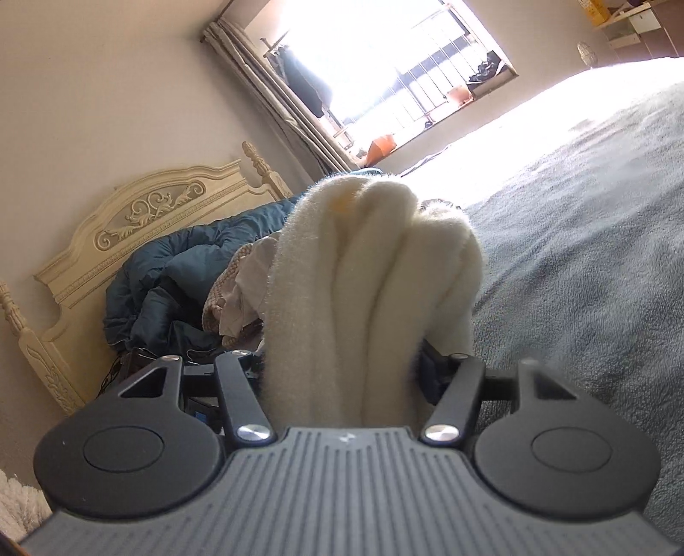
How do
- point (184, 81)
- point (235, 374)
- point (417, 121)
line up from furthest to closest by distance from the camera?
point (417, 121) → point (184, 81) → point (235, 374)

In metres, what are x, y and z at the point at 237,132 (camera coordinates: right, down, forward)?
(-0.843, -1.010, 2.203)

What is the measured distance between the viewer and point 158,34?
1800 mm

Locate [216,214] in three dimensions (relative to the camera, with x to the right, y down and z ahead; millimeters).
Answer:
(-756, -287, 1731)

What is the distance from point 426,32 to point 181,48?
221.6 cm

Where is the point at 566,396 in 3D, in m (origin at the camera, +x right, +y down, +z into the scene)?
(0.058, 0.035, 0.065)

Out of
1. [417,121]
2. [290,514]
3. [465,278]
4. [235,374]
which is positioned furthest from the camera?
[417,121]

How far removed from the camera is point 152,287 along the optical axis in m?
1.041

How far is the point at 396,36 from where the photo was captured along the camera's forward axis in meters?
2.410

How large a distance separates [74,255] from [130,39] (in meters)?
1.944

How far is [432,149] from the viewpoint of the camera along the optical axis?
2.194 meters

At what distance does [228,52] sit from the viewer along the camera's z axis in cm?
217.6

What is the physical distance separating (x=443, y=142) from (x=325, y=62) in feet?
4.737

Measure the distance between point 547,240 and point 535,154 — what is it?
1.150ft

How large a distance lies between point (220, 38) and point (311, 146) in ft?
4.560

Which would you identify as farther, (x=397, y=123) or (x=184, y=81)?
(x=397, y=123)

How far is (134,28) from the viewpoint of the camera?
1.547 m

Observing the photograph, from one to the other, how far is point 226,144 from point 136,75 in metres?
0.945

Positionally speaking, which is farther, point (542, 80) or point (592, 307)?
point (542, 80)

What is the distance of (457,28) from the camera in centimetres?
219.8

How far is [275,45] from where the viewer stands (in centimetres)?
252.6

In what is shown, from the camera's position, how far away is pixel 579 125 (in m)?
0.461

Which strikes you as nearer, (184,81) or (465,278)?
(465,278)
